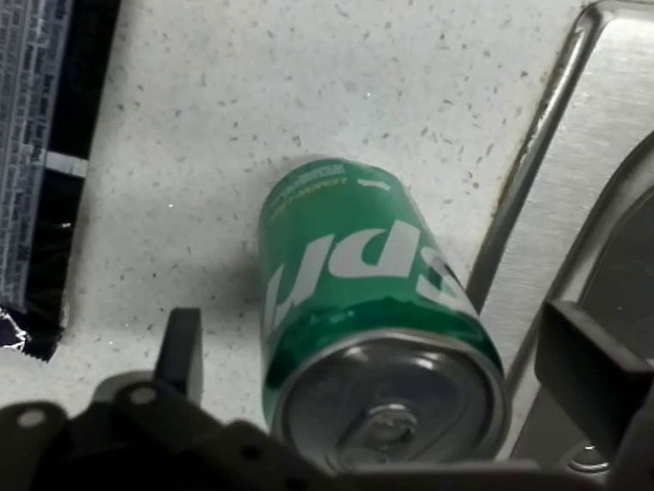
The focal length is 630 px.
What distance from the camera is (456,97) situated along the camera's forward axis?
0.721ft

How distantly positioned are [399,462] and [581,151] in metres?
0.14

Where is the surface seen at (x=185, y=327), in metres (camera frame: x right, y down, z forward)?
(-0.032, 0.019, 0.140)

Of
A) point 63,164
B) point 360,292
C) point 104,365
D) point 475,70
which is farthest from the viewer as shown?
point 104,365

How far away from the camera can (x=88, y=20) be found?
0.18m

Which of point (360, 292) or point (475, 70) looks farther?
point (475, 70)

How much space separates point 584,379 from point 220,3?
148mm

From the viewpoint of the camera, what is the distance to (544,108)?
22.4 cm

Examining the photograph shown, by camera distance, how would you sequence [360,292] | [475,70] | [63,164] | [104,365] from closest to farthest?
[360,292] < [63,164] < [475,70] < [104,365]

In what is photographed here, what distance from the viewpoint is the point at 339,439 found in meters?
0.14

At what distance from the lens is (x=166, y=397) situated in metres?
0.11

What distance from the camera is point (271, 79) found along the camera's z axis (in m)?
0.21

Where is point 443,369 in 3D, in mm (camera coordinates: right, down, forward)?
(24, 26, 134)

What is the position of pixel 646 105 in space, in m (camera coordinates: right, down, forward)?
(0.105, -0.046, 0.226)

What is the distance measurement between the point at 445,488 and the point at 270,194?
0.14 meters

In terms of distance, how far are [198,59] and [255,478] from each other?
0.15 meters

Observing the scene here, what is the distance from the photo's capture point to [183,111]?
21.0cm

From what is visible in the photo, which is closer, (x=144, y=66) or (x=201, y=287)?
(x=144, y=66)

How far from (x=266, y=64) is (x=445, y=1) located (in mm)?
59

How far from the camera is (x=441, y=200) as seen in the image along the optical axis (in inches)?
9.20

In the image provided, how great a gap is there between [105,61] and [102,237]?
0.226ft

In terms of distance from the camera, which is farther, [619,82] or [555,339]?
[619,82]

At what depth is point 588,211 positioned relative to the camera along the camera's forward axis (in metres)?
0.24
